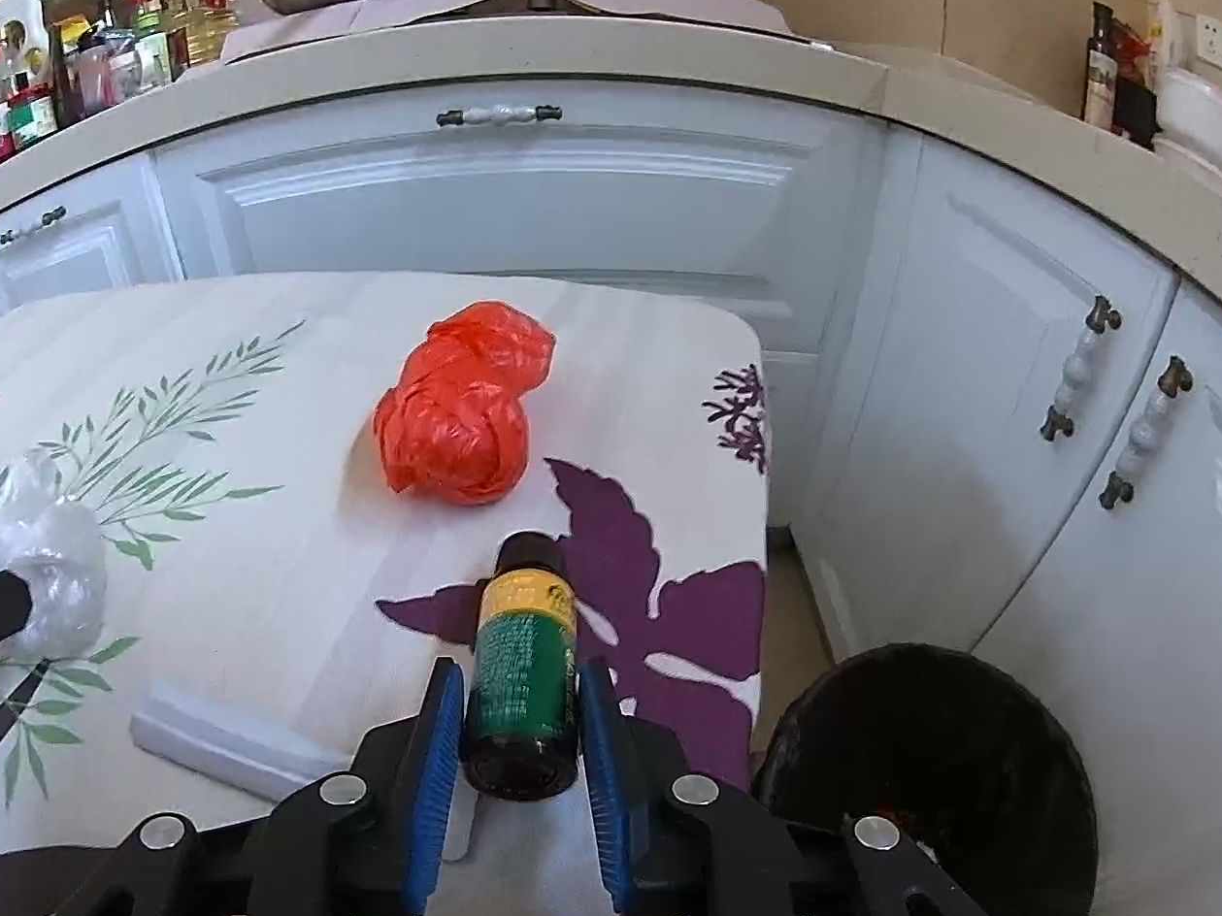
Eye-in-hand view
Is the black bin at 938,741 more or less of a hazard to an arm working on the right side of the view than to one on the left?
more

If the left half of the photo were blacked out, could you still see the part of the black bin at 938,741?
yes

